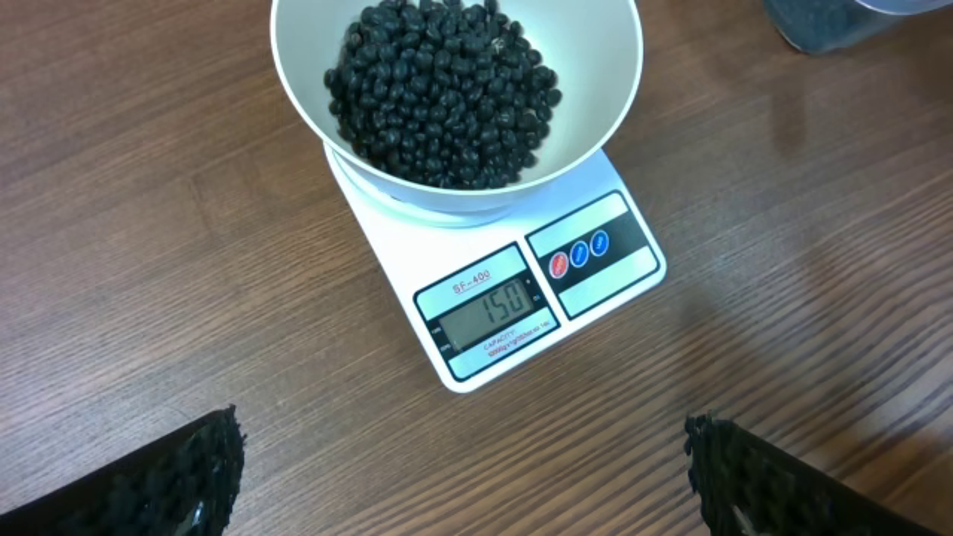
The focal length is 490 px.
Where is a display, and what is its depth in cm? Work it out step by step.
Location: (504, 304)
Edges: (446, 336), (526, 293)
Apparent size = sqrt((526 - 446)^2 + (336 - 293)^2) = 91 px
True size ≈ 5.1 cm
Distance = focal length * true size / apparent size = 490 * 5.1 / 91 = 27.5 cm
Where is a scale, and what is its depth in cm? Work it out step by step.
Location: (508, 276)
Edges: (388, 274), (606, 159)
Apparent size = sqrt((606 - 388)^2 + (274 - 159)^2) = 246 px
True size ≈ 14.9 cm
Distance = focal length * true size / apparent size = 490 * 14.9 / 246 = 29.7 cm
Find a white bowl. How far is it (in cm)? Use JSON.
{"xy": [584, 34], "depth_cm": 26.3}
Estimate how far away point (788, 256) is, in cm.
31.9
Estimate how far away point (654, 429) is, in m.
0.284
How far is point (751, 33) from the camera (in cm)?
36.1
